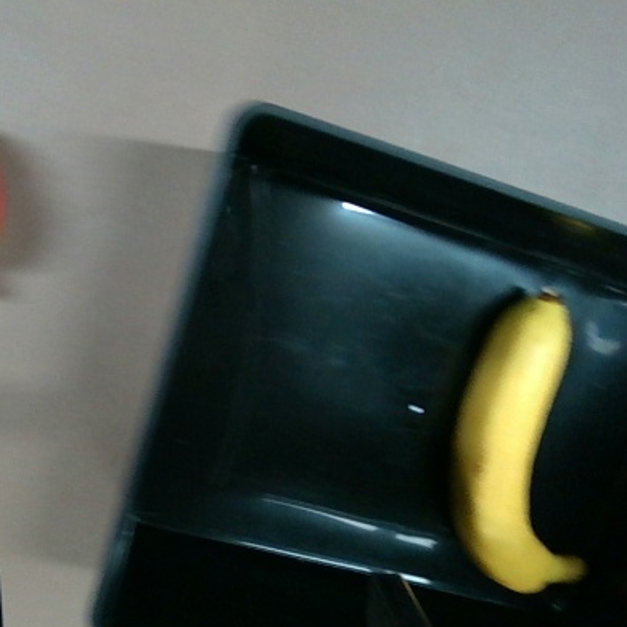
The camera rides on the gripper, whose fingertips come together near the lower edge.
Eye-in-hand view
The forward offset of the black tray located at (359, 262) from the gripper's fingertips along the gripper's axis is 197 millimeters.
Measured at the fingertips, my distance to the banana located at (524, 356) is 252 millimeters.
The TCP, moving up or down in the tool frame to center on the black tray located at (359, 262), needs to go 106 millimeters up.
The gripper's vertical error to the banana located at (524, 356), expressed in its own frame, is 55 millimeters up.
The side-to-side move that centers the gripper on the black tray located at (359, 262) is 86 millimeters to the right.
